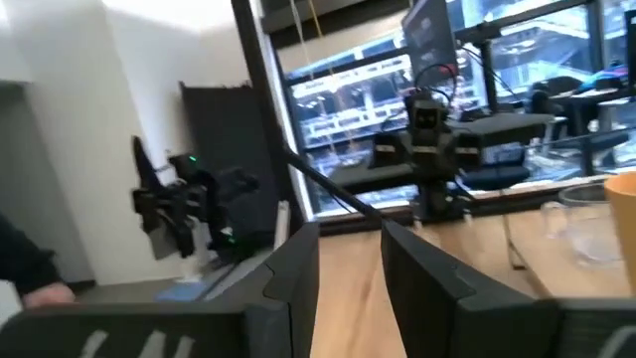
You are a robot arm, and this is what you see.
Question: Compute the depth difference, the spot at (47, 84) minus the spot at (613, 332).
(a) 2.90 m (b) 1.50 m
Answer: (a)

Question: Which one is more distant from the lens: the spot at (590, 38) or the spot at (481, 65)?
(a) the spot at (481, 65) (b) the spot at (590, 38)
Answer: (b)

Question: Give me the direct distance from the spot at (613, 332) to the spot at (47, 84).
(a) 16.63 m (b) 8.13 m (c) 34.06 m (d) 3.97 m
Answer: (d)

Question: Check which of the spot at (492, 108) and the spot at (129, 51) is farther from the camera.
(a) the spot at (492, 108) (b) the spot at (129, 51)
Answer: (b)

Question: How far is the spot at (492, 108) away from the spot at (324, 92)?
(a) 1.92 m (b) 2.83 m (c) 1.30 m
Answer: (b)

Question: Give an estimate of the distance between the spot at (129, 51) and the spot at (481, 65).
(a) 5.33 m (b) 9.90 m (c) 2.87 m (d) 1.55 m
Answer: (c)

